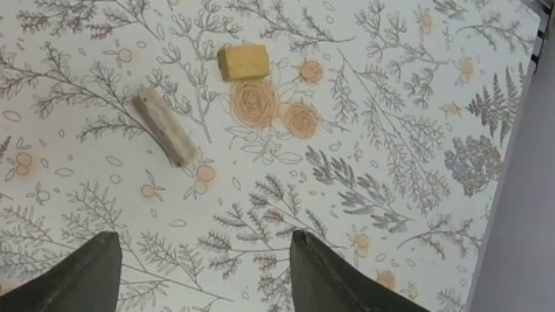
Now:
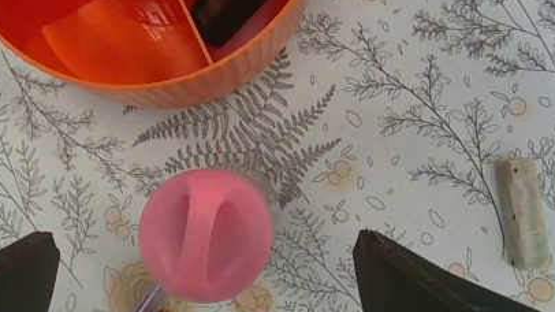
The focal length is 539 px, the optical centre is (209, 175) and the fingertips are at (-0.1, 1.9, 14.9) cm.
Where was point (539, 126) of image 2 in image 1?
[146, 63]
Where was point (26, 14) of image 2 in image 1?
out of view
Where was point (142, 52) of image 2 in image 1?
out of view
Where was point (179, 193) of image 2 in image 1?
out of view
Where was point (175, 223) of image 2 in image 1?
out of view
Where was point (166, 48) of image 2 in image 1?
out of view
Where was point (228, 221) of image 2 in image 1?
out of view
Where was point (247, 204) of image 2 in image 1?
out of view
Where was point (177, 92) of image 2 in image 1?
out of view
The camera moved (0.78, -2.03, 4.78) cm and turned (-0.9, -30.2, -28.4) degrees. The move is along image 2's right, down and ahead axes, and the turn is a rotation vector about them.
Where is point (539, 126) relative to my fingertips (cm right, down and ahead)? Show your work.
Match in image 1: (146, 63)
Lens distortion: small, but there's too little parallax to triangulate reliably
Depth by eye: about 27.1 cm
Right of the camera: about 16.8 cm
Down from the camera: about -2.5 cm
Offset = (right, down, depth) - fingertips = (16.8, -2.5, 27.1) - (-0.1, 1.9, 14.9) = (16.9, -4.4, 12.2) cm
Would the fingertips close on that exact spot? no
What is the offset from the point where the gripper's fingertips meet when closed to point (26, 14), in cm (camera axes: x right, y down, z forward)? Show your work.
Match in image 1: out of view, so can't triangulate
Depth by eye: about 24.7 cm
Right of the camera = (x - centre x) * depth / focal length = (26 - 209) * 24.7 / 539 = -8.4 cm
Down from the camera = (y - centre y) * depth / focal length = (14 - 175) * 24.7 / 539 = -7.4 cm
Offset = (right, down, depth) - fingertips = (-8.4, -7.4, 24.7) - (-0.1, 1.9, 14.9) = (-8.3, -9.3, 9.8) cm
Would the fingertips close on that exact spot? no
